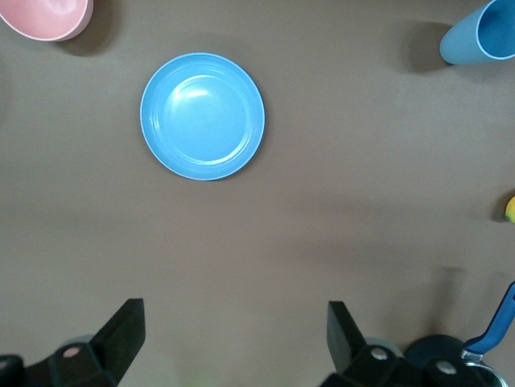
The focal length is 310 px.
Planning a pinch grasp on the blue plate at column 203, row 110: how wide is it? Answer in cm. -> 19.9
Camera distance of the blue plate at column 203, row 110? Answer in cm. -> 51.1
